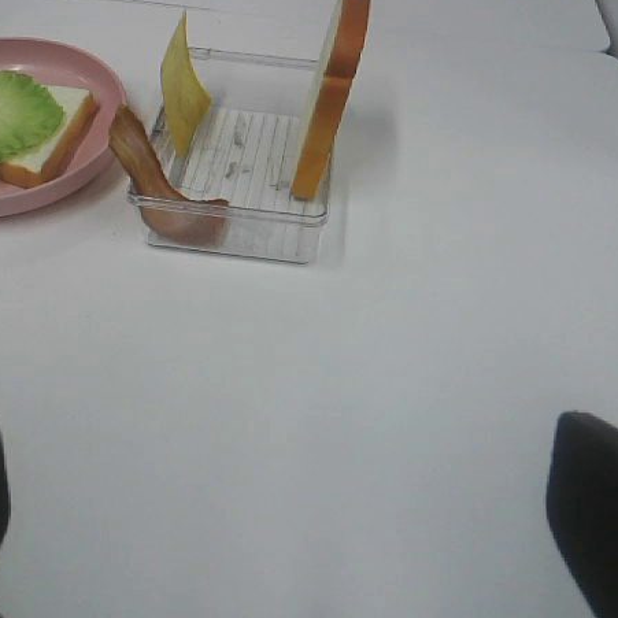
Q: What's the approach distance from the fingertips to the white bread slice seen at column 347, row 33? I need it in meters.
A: 0.345 m
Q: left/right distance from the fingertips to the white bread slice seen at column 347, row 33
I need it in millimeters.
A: Right 51 mm
